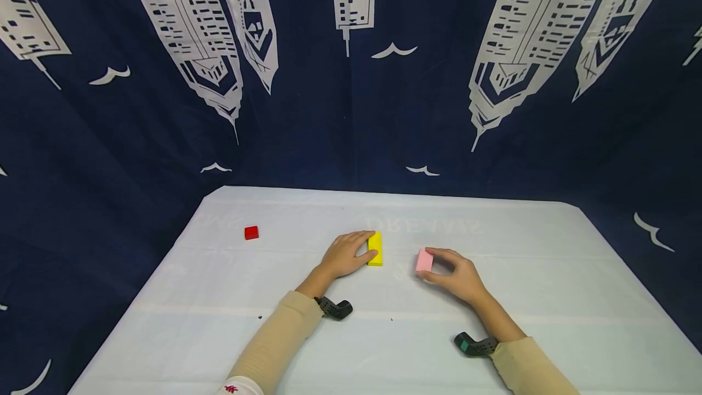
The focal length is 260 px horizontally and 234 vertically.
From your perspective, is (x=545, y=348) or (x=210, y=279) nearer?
(x=545, y=348)

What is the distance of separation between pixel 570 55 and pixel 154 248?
868 millimetres

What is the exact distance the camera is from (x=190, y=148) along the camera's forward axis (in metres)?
0.621

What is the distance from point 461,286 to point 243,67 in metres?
0.600

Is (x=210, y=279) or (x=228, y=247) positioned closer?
(x=210, y=279)

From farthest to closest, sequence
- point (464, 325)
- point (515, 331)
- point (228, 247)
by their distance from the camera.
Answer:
point (228, 247), point (464, 325), point (515, 331)

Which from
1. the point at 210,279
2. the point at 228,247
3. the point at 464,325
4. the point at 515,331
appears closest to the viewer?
the point at 515,331

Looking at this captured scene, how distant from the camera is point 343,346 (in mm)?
441

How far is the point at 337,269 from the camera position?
1.681 ft

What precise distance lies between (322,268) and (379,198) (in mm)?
298

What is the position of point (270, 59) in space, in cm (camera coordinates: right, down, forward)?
(-13.0, -27.2, 46.1)

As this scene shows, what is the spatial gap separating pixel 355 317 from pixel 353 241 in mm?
164

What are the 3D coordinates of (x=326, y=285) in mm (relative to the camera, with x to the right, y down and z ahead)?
(-33, 181, 488)

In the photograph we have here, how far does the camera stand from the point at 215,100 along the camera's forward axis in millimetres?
569

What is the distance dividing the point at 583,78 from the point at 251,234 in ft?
2.366

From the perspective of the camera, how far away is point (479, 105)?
517mm

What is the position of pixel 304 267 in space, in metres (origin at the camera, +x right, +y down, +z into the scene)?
(-0.084, 0.166, 0.561)

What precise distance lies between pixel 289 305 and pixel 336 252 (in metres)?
0.148

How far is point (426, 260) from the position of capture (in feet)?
1.743

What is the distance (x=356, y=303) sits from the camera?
0.491 m

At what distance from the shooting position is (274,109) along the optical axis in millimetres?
562

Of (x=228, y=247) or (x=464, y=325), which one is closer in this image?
(x=464, y=325)

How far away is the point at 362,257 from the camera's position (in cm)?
54.4
